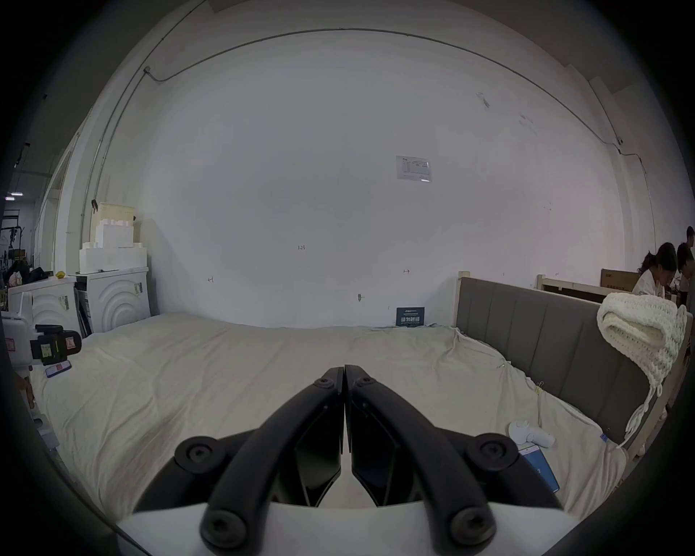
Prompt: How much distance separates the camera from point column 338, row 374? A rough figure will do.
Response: The camera sees point column 338, row 374 at a depth of 0.10 metres.

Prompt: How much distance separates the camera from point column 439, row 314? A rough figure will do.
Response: The camera sees point column 439, row 314 at a depth of 1.20 metres.

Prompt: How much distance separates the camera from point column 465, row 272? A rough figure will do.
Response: The camera sees point column 465, row 272 at a depth of 1.08 metres.

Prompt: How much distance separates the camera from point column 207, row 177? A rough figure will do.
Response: The camera sees point column 207, row 177 at a depth of 1.12 metres.

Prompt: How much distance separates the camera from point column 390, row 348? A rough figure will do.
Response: The camera sees point column 390, row 348 at a depth of 0.86 metres.

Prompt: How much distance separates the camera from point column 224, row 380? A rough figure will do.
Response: The camera sees point column 224, row 380 at a depth of 0.55 metres.

